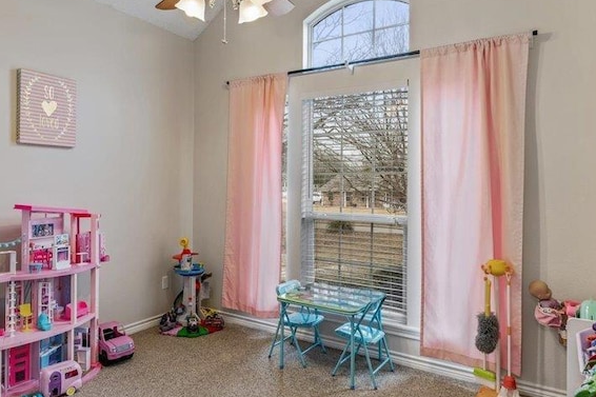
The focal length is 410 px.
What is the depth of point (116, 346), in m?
2.959
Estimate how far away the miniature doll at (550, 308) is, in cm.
233.8
